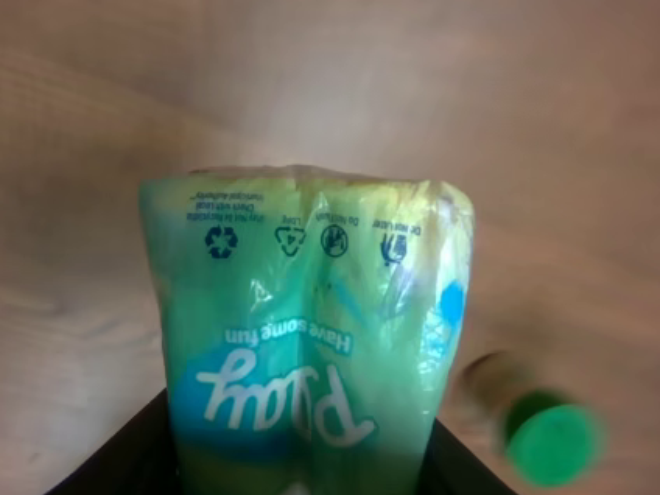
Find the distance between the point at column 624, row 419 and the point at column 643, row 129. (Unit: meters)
approximately 0.257 meters
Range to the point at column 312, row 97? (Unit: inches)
approximately 14.0 inches
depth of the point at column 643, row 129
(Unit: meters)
approximately 0.411 meters
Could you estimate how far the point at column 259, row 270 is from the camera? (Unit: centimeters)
approximately 6.8 centimeters
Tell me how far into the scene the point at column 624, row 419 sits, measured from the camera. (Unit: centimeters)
approximately 47.9 centimeters
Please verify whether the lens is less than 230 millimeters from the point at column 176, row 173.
no
